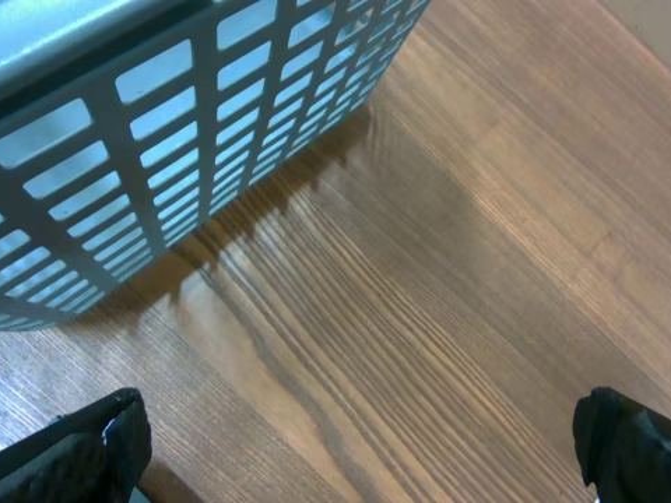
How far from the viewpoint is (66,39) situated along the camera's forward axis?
0.109 m

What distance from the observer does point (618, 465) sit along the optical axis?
8.1 centimetres

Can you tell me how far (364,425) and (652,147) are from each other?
18.38 inches

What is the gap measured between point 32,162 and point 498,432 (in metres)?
0.364

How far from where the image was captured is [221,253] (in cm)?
36.6

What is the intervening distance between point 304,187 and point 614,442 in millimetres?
338

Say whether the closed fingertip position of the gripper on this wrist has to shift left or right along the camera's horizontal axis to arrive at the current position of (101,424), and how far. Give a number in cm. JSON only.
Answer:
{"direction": "left", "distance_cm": 4.8}

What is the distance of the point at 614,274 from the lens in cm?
44.0

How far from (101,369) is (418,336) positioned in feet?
0.780

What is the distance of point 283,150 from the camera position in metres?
0.332

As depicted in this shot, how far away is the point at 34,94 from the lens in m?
0.115

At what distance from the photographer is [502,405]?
1.225 feet

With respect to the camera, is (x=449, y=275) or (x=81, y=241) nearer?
(x=81, y=241)

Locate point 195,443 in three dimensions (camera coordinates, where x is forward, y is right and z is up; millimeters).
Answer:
(321, -97, -133)

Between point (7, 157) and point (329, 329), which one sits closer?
point (7, 157)

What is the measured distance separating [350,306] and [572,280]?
0.227m

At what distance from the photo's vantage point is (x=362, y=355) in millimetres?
363

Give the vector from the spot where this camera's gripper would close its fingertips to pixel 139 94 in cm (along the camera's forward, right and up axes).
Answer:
(5.0, -6.7, 8.3)

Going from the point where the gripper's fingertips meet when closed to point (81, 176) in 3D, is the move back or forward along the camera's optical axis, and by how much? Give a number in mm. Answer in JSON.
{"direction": "forward", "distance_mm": 68}

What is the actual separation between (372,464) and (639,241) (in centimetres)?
36.5

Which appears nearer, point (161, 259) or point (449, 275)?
point (161, 259)

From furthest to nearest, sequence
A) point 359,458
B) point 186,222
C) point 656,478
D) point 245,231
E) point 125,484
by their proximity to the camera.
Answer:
point 245,231 > point 359,458 > point 186,222 > point 125,484 > point 656,478

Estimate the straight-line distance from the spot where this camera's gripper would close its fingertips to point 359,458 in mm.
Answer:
272

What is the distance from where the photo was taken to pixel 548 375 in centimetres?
39.1

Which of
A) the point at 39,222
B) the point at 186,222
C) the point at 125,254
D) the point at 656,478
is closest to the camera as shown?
the point at 656,478

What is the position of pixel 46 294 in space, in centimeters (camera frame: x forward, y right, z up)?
(24.0, -14.6, -2.2)

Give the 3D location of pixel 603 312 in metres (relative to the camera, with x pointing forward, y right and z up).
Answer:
(0.423, 0.262, -0.060)
